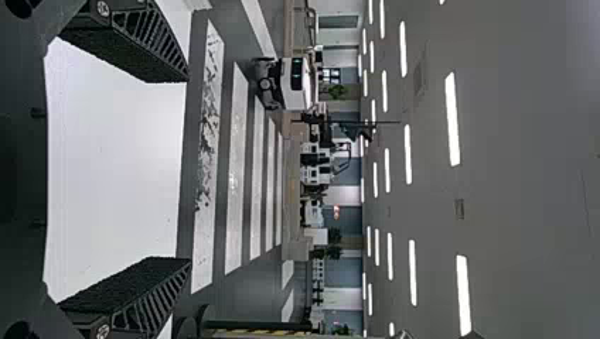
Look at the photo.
1. Is the camera more than 7 feet away from the spot at x=495, y=223? Yes or no?
yes
2. Is the camera more than 3 feet away from the spot at x=580, y=215? Yes or no?
yes
3. Is the camera more than 9 feet away from the spot at x=275, y=167? Yes or no?
yes
